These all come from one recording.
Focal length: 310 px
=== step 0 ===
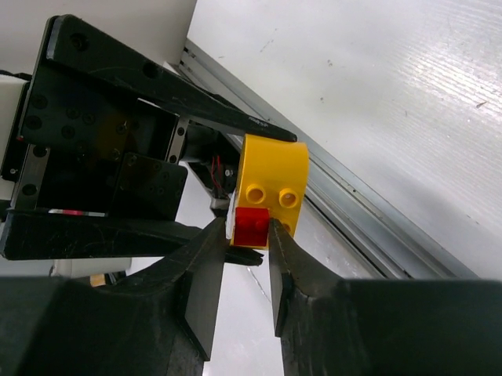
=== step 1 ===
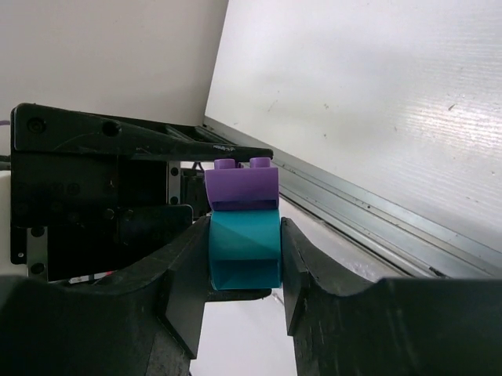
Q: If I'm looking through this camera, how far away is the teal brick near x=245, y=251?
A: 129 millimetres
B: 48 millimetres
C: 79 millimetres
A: A
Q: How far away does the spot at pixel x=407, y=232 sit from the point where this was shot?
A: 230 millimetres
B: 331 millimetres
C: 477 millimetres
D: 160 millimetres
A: B
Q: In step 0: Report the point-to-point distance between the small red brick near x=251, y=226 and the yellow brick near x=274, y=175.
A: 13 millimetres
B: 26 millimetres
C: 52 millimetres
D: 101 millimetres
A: B
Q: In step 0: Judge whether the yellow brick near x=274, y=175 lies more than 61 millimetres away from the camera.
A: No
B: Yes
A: B
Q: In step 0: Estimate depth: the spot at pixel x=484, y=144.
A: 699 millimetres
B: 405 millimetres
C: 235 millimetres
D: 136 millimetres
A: C
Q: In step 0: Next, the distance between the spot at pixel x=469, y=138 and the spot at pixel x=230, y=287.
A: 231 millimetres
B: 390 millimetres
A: B
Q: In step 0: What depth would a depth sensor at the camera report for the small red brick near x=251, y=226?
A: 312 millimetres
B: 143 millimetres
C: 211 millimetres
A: B
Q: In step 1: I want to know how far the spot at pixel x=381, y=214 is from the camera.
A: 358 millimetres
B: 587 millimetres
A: A
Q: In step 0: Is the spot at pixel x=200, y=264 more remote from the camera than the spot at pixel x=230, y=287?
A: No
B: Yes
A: A
